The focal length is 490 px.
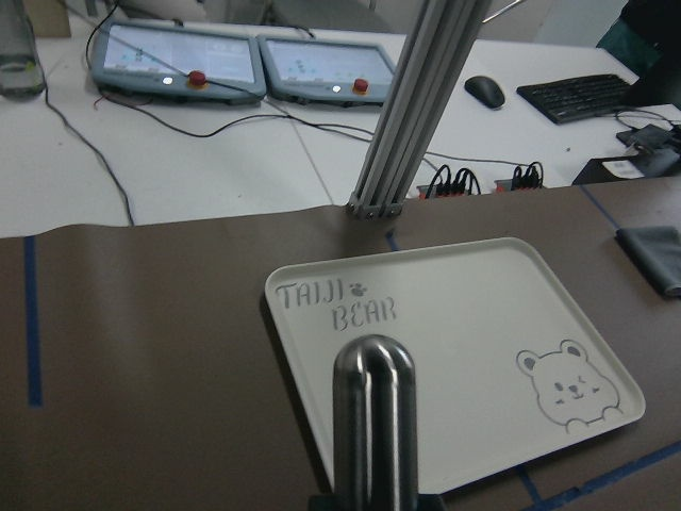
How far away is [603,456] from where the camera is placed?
0.506 m

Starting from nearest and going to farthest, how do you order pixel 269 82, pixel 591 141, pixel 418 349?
pixel 418 349
pixel 269 82
pixel 591 141

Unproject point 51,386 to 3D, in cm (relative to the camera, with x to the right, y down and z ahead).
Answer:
(-24.5, 10.9, 41.7)

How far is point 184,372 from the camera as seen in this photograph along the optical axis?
454 millimetres

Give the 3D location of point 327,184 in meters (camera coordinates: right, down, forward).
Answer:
(-0.023, -0.124, 0.833)

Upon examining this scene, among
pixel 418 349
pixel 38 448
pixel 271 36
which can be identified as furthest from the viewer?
pixel 271 36

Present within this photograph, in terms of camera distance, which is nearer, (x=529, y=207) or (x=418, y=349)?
(x=418, y=349)

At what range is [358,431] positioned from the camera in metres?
0.115

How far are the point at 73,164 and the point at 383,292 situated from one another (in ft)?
1.631

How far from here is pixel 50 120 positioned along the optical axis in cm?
77.3

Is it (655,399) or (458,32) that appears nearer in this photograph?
(458,32)

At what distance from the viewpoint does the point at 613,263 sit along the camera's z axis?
71.8 centimetres

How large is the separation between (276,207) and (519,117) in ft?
2.310

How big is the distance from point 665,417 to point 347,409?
59.1 centimetres

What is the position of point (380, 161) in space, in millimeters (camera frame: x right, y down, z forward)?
(46, -114, 583)

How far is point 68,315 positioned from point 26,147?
0.397 m

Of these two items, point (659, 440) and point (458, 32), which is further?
point (659, 440)

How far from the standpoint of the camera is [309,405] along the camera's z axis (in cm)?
45.9

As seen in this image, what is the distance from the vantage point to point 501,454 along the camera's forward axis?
47.8cm

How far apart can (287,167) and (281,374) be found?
1.471 feet

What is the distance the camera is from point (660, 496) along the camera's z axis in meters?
0.492

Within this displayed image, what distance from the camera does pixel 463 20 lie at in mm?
470

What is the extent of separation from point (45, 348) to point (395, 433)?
0.426 m
